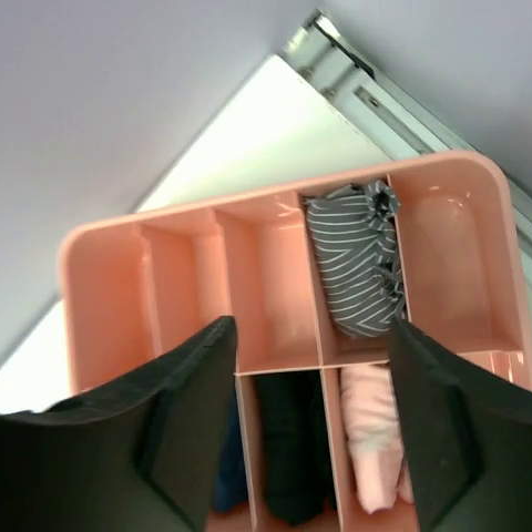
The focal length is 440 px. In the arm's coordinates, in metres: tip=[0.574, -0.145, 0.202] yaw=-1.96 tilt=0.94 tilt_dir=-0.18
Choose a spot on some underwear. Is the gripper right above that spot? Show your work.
Underwear: pixel (354, 267)
Spot straight below the gripper: (367, 301)
Offset right in the picture ~ -0.008 m
Offset up in the picture ~ 0.023 m
Picture right, in the arm's axes = (cos(yaw), sin(yaw)) = (cos(-1.96), sin(-1.96)) = (-0.379, -0.925)
Picture up, in the arm's axes = (-sin(yaw), cos(yaw)) = (0.925, -0.379)
Move = offset right * picture right + offset up * picture up = -0.008 * (-0.379, -0.925) + 0.023 * (0.925, -0.379) = (0.024, -0.001) m
Goal = tip + move = (0.574, -0.145) + (0.024, -0.001) = (0.598, -0.146) m
Length of the move = sqrt(0.024**2 + (-0.001)**2) = 0.024 m
Lined up (within 0.02 m)? 0.024 >= 0.02, so no
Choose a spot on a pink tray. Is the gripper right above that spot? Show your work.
Pink tray: pixel (453, 272)
Spot straight below the gripper: (367, 301)
Offset right in the picture ~ 0.057 m
Offset up in the picture ~ 0.021 m
Picture right, in the arm's axes = (cos(yaw), sin(yaw)) = (cos(-1.96), sin(-1.96)) = (-0.379, -0.925)
Picture up, in the arm's axes = (-sin(yaw), cos(yaw)) = (0.925, -0.379)
Move = offset right * picture right + offset up * picture up = 0.057 * (-0.379, -0.925) + 0.021 * (0.925, -0.379) = (-0.002, -0.061) m
Goal = tip + move = (0.574, -0.145) + (-0.002, -0.061) = (0.572, -0.206) m
Length of the move = sqrt((-0.002)**2 + (-0.061)**2) = 0.061 m
Lined up (within 0.02 m)? 0.061 >= 0.02, so no
